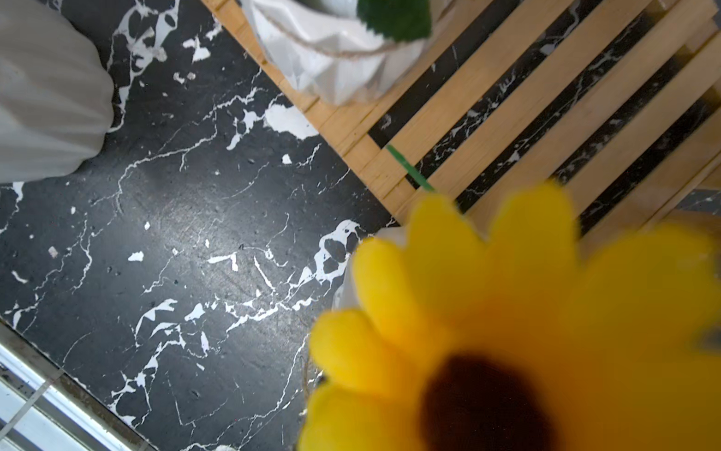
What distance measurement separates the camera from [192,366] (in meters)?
0.207

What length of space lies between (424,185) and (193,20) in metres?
0.160

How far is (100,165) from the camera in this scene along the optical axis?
18.1cm

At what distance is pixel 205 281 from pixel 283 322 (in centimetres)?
5.6

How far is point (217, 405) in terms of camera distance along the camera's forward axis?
0.213 metres

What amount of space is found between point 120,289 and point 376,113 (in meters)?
0.189

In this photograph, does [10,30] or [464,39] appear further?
[464,39]

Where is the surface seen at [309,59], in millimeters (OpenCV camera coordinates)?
(-18, -53, 104)

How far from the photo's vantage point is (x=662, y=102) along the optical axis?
186mm

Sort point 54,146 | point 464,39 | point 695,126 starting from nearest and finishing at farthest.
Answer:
point 54,146 < point 464,39 < point 695,126

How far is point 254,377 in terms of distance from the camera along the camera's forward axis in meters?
0.212

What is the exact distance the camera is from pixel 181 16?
17.1 centimetres

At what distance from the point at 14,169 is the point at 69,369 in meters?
0.131

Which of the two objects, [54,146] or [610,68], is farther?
[610,68]

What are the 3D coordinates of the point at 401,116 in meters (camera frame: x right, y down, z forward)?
(0.025, -0.063, 0.189)

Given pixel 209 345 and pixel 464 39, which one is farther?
pixel 209 345

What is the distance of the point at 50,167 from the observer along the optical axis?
0.157 m

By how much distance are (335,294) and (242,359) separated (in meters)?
0.075

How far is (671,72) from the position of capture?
0.193m

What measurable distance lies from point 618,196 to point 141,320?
321 millimetres

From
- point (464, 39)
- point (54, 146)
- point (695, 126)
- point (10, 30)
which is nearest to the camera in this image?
point (10, 30)

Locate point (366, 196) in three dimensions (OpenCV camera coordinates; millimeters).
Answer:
(3, -18, 198)

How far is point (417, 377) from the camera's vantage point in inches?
2.65
